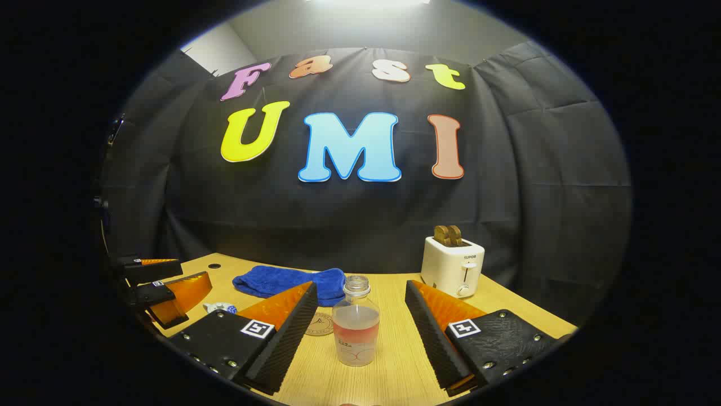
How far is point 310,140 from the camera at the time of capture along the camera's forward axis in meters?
0.61

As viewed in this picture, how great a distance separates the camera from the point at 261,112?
23.94 inches

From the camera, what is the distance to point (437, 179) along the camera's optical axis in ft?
1.99

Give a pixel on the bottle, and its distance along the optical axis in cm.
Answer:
(355, 327), 17.0 cm

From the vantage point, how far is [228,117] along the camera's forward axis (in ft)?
1.97

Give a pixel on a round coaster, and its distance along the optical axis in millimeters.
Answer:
(320, 325), 292 millimeters

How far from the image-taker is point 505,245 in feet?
1.87

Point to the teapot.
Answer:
(221,306)

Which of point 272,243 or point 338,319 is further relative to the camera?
point 272,243

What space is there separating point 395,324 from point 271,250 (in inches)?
21.50

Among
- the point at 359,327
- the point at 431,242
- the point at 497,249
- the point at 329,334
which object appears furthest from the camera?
the point at 497,249

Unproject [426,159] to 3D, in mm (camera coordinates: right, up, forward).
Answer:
(236, 200, 607)

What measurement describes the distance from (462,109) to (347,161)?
59.8 cm

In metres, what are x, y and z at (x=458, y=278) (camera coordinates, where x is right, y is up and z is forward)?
(0.239, -0.198, 0.364)

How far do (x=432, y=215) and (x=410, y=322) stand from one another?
0.42 m

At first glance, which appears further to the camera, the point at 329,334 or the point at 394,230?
the point at 394,230

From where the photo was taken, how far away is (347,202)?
61.5 centimetres

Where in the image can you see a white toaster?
(453,265)

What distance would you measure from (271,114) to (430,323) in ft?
2.82

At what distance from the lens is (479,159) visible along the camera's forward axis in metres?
0.59

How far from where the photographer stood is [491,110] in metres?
0.59
